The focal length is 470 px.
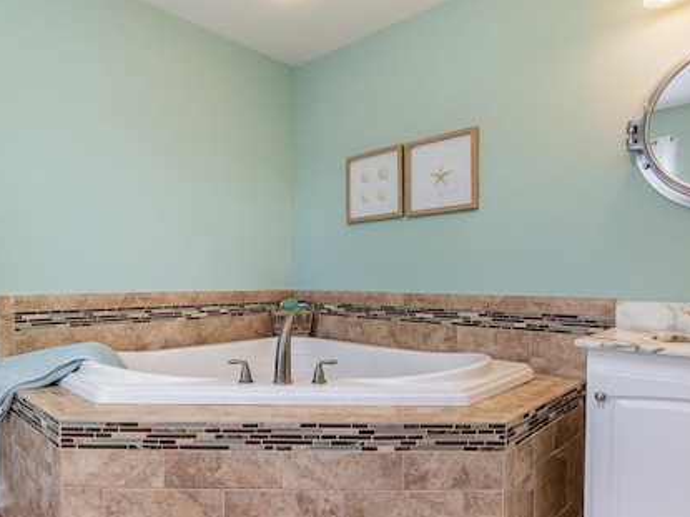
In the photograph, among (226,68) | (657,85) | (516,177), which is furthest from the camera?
(226,68)

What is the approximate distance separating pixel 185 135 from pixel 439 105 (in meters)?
1.39

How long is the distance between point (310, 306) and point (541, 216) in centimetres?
147

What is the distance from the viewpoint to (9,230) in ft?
6.42

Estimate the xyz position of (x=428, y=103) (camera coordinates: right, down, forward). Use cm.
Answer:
(43, -81, 260)

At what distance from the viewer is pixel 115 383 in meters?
1.51

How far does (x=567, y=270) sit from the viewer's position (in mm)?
2119

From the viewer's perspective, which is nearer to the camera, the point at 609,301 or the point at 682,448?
the point at 682,448

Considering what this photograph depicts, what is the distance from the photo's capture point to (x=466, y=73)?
246 cm

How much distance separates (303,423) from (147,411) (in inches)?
19.3

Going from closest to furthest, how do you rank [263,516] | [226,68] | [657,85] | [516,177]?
[263,516] → [657,85] → [516,177] → [226,68]

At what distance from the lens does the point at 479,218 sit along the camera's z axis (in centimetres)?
239

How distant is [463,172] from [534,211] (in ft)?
1.36

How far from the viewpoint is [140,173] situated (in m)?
2.43

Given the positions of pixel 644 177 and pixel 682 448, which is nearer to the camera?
pixel 682 448

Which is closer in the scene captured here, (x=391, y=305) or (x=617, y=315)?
(x=617, y=315)

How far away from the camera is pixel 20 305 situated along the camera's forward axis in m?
1.96

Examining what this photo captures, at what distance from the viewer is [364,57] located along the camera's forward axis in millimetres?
2876

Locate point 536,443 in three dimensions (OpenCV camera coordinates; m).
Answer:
(0.62, 0.61, 1.55)

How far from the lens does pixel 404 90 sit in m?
2.69

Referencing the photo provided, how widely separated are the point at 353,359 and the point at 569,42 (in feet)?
5.77

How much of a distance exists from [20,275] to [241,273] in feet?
3.98

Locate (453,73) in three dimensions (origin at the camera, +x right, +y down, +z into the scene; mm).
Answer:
(532, -920, 2507)
